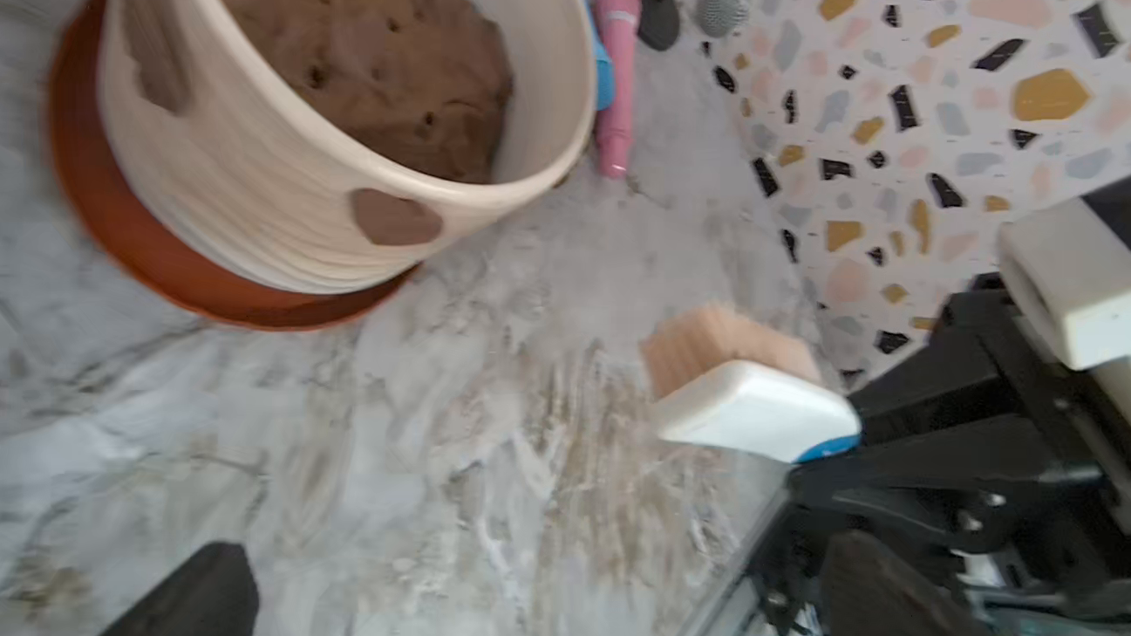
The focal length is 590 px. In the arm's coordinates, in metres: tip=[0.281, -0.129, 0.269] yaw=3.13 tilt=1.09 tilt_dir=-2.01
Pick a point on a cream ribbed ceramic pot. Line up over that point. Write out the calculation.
Cream ribbed ceramic pot: at (265, 188)
Going straight down, the gripper lands at: (195, 562)
Gap right in the image ≈ -0.030 m, after correcting for the viewing angle (in raw pixels, the point is right of the landing spot)
Gap up in the image ≈ 0.117 m
Image right, in the arm's axes = (cos(yaw), sin(yaw)) = (cos(3.13), sin(3.13)) = (-1.000, 0.012)
Image up, in the arm's axes = (-sin(yaw), cos(yaw)) = (-0.012, -1.000)
Move = gap right × image right + gap up × image up = -0.030 × (-1.000, 0.012) + 0.117 × (-0.012, -1.000) = (0.029, -0.117) m
Goal = tip + move = (0.281, -0.129) + (0.029, -0.117) = (0.310, -0.246) m
Length of the move = √(0.029² + (-0.117)²) = 0.121 m
Lined up before moving (within 0.02 m)? 0.121 ≥ 0.02, so no
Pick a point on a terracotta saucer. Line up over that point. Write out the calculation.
Terracotta saucer: at (126, 228)
Going straight down, the gripper lands at: (195, 562)
Gap right in the image ≈ -0.067 m
Gap up in the image ≈ 0.137 m
Image right, in the arm's axes = (cos(yaw), sin(yaw)) = (cos(3.13), sin(3.13)) = (-1.000, 0.012)
Image up, in the arm's axes = (-sin(yaw), cos(yaw)) = (-0.012, -1.000)
Move = gap right × image right + gap up × image up = -0.067 × (-1.000, 0.012) + 0.137 × (-0.012, -1.000) = (0.065, -0.138) m
Goal = tip + move = (0.281, -0.129) + (0.065, -0.138) = (0.346, -0.267) m
Length of the move = √(0.065² + (-0.138)²) = 0.153 m
Lined up before moving (within 0.02 m)? 0.153 ≥ 0.02, so no
